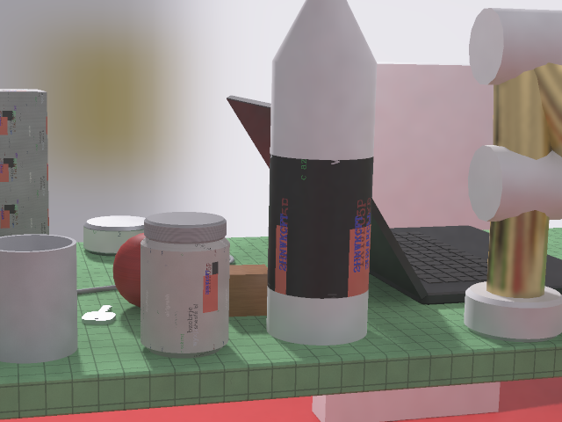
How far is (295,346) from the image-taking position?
80.4cm

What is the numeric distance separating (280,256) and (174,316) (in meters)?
0.109

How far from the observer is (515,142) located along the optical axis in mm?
824

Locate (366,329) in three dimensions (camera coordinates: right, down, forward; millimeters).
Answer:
(74, 102, 843)

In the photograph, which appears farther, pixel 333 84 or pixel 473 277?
pixel 473 277

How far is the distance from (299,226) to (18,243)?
23.2cm

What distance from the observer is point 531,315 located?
0.824m

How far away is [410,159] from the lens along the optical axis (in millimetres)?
2964

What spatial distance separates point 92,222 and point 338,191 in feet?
1.484

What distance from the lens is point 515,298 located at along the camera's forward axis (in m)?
0.838

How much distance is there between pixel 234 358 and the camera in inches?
30.34

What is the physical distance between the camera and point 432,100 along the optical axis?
2.951 m

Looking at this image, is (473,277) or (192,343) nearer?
(192,343)

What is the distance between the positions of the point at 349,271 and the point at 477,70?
0.211m

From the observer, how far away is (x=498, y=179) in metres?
0.815

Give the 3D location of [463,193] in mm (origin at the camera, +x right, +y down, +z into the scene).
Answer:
(568, -53, 3030)

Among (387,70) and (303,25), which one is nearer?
(303,25)
